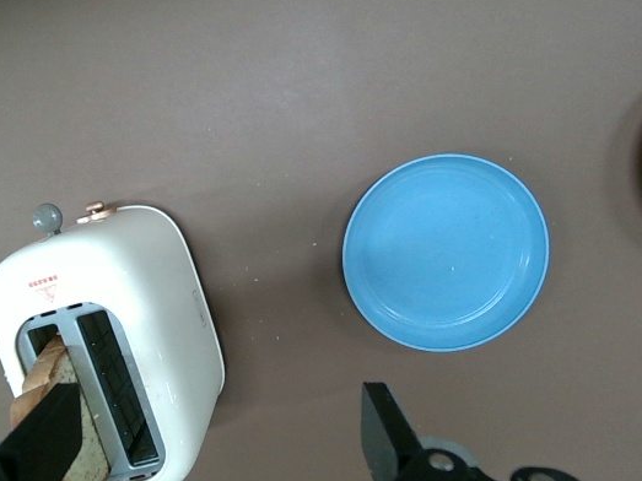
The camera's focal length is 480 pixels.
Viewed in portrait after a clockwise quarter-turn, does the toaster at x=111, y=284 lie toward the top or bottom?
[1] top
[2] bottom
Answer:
[1] top
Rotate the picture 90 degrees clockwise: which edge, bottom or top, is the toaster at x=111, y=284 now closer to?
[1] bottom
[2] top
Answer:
[2] top
